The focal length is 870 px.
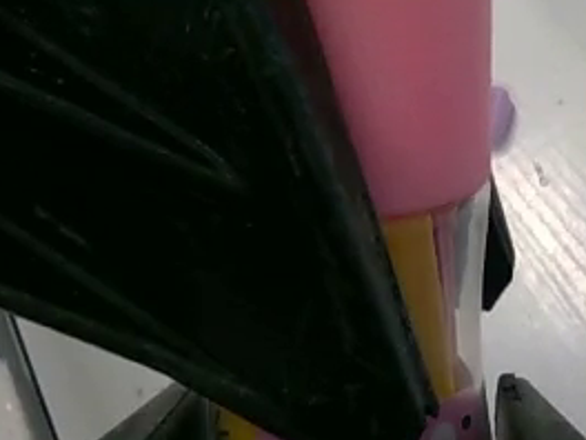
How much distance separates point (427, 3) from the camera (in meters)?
0.097

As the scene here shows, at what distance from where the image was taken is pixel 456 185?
10.3cm

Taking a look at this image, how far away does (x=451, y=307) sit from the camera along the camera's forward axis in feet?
0.352

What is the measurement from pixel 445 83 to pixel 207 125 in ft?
0.097

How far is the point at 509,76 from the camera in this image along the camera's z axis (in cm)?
35.6

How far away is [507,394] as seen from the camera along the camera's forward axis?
0.129 m

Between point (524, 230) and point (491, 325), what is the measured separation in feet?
0.130

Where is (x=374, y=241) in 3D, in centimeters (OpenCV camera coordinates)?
(0.8, 0.2, 8.9)

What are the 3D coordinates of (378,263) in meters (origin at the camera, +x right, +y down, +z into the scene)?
(0.009, 0.005, 0.089)

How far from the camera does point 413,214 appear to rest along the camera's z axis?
101mm

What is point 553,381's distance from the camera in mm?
303

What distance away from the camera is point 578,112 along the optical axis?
336 millimetres

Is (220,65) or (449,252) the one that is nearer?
(220,65)

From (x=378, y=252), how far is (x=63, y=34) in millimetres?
37

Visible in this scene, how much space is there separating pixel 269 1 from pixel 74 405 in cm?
34.7

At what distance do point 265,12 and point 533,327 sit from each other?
0.256m

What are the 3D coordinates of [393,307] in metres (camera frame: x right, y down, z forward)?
(0.011, 0.009, 0.090)

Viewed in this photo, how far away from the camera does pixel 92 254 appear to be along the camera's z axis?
0.095 metres
